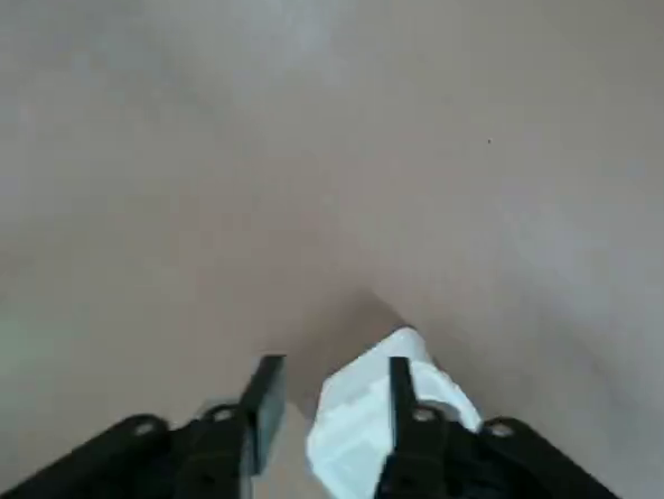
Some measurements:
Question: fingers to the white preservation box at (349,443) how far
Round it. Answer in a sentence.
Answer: The white preservation box is 27 cm away.

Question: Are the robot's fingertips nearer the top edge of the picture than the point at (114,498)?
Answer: Yes.

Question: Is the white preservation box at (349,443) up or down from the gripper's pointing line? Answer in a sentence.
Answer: Shift down.

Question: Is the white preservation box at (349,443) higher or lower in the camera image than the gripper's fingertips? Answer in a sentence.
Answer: In the camera image, the white preservation box at (349,443) appears lower than the gripper's fingertips.

